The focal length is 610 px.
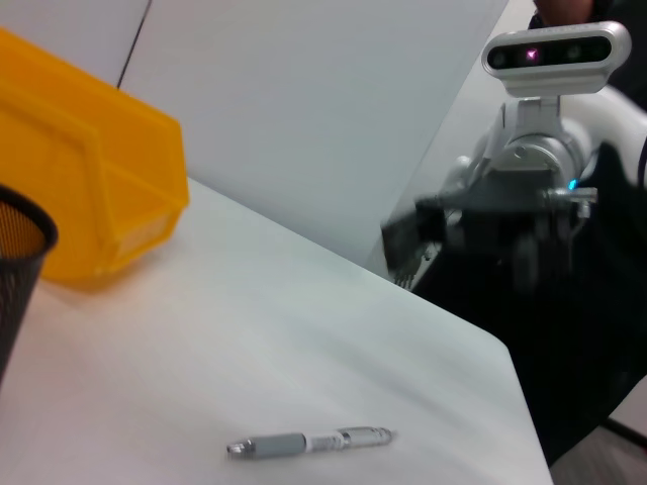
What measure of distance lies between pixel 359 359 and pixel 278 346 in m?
0.085

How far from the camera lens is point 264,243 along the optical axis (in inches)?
27.93

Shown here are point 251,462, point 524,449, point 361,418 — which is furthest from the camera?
point 524,449

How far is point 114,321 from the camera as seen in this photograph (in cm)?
42.8

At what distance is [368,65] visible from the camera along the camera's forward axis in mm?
771

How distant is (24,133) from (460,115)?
7.091 feet

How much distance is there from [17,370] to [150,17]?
21.77 inches

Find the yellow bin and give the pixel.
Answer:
(90, 192)

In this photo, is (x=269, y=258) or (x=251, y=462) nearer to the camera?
(x=251, y=462)

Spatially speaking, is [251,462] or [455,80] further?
[455,80]

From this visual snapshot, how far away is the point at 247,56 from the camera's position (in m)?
0.776

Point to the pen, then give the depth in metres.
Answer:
[308,442], 0.385 metres

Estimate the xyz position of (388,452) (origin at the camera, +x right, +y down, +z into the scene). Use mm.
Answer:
(51, 146, 434)

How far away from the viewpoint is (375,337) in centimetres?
60.5

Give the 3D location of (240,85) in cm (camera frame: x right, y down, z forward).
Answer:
(-9.7, -20.4, 78.7)

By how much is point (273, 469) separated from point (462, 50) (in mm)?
581

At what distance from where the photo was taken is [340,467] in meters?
0.393

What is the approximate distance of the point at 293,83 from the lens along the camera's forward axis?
78.2 centimetres

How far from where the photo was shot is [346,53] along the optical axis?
76.8 cm
